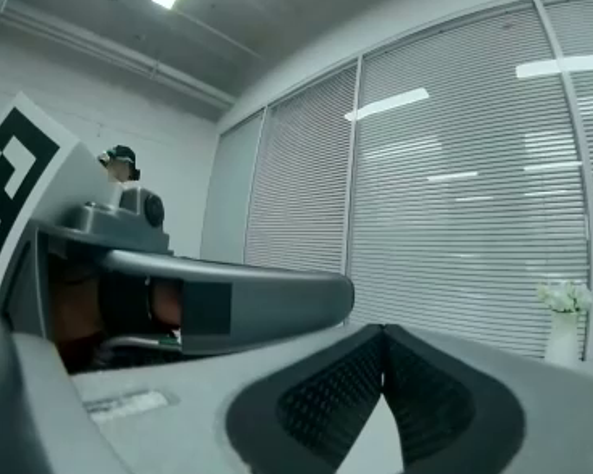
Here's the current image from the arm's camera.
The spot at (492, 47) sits 0.69m from the camera.
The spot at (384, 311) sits 1.10m from the camera.
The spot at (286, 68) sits 2.08m from the camera.
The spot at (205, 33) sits 2.49m from the camera.
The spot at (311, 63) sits 1.76m from the camera.
